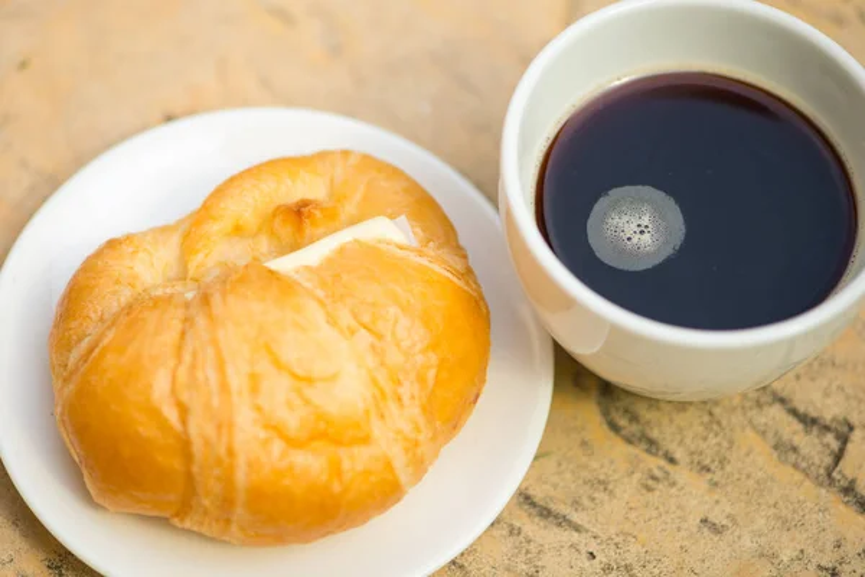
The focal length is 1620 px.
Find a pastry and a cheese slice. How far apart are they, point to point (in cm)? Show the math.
Pastry: at (274, 355), depth ≈ 37.0 cm
Cheese slice: at (343, 237), depth ≈ 39.2 cm
Gap across the image ≈ 3.1 cm
Depth gap = 39.2 − 37.0 = 2.2 cm
Total distance = √(gap across the image² + depth gap²) = √(3.1² + 2.2²) = 3.8 cm
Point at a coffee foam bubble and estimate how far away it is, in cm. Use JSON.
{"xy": [635, 228], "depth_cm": 39.4}
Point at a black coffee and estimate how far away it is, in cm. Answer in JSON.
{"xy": [698, 202], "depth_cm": 39.5}
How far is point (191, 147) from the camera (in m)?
0.450
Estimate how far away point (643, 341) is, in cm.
36.7
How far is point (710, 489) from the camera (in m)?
0.420
